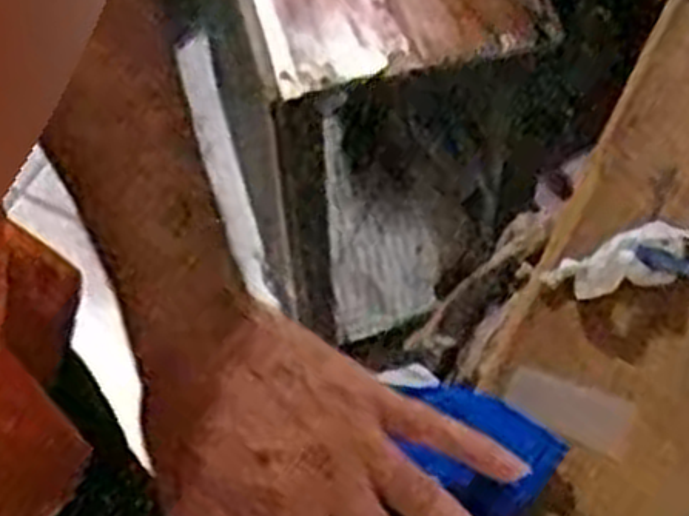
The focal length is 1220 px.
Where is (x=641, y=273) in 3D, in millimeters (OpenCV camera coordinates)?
(144, 8, 585)

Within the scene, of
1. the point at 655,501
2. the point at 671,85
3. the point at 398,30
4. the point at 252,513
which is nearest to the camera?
the point at 252,513

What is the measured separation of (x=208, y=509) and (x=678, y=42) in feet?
1.171

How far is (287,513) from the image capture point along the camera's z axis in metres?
0.481

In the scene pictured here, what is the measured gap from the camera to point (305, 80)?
3.026 feet

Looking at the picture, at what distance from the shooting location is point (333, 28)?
94.5cm

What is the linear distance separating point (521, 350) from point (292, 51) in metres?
0.429

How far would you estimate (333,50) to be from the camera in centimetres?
92.8

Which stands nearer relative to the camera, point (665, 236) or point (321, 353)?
point (321, 353)

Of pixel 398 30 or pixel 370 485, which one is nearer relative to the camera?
pixel 370 485

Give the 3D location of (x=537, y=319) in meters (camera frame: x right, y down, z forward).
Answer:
(0.092, 0.029, 0.579)

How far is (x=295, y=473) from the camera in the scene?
48.5 cm

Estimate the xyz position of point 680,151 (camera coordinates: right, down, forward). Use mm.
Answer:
(175, -55, 627)

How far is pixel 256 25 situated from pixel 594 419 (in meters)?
0.507

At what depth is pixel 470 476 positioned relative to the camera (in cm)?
51.0

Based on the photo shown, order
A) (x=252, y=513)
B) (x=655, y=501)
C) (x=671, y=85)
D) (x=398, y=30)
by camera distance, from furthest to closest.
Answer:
(x=398, y=30) > (x=671, y=85) > (x=655, y=501) > (x=252, y=513)

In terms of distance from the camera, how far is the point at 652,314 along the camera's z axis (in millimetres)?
580

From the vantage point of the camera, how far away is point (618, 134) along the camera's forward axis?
64.3 centimetres

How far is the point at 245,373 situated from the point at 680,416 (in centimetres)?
21.0

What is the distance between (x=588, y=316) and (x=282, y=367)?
0.163m

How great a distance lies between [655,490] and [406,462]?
0.132 meters

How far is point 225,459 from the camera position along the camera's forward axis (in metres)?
0.480

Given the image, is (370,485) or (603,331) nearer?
(370,485)
